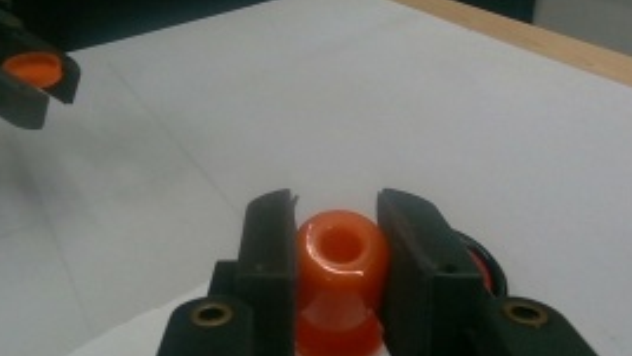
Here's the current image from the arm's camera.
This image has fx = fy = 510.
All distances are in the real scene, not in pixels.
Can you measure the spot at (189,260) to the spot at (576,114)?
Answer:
roughly 274 mm
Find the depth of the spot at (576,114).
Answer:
It's about 357 mm away.
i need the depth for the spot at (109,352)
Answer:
I'd estimate 210 mm.
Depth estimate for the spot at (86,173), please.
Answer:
About 319 mm from the camera.
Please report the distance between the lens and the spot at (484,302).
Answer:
72 mm or so.
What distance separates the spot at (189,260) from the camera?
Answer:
Somewhere near 254 mm.
